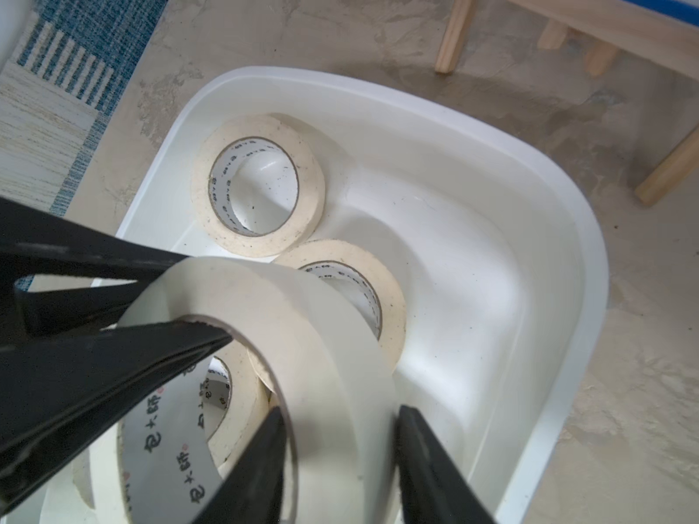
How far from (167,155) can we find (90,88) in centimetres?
36.6

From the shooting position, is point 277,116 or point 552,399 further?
point 277,116

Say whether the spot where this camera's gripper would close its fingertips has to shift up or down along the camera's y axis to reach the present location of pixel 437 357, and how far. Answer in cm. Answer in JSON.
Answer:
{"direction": "down", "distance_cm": 2.1}

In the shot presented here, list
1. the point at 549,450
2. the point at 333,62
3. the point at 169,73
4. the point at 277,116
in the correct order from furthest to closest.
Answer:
1. the point at 169,73
2. the point at 333,62
3. the point at 277,116
4. the point at 549,450

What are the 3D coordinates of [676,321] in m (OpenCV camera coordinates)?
(0.207, 0.035, 0.190)

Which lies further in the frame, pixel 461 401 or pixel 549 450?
pixel 461 401

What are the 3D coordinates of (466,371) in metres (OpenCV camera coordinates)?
(0.088, 0.078, 0.225)

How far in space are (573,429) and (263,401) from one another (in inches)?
8.30

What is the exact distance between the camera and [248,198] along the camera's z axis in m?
0.33

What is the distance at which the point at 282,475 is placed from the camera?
7.5 cm

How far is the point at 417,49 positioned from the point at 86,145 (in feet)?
1.82

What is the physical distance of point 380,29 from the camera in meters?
0.30

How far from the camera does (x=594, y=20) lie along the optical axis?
155 millimetres

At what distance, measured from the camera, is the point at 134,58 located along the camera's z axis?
49.5 cm

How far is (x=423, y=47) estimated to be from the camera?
0.928ft

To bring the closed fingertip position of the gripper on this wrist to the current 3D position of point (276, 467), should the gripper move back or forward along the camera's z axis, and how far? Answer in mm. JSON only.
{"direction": "back", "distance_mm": 25}

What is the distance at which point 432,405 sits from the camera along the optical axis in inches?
9.08

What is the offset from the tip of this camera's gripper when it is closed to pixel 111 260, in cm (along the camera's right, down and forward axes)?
(-8.5, -5.0, 0.8)

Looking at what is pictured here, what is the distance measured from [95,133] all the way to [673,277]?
2.438 ft

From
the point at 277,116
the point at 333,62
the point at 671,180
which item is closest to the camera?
the point at 671,180

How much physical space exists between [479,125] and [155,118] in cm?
45.5

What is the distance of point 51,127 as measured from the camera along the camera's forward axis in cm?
45.2

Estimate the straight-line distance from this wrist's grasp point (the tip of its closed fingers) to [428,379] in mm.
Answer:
157

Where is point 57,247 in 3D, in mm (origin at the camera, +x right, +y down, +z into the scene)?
(-90, -4, 89)

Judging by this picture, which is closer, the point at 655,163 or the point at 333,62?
the point at 655,163

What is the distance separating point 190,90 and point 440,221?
384 millimetres

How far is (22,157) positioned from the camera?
1.445ft
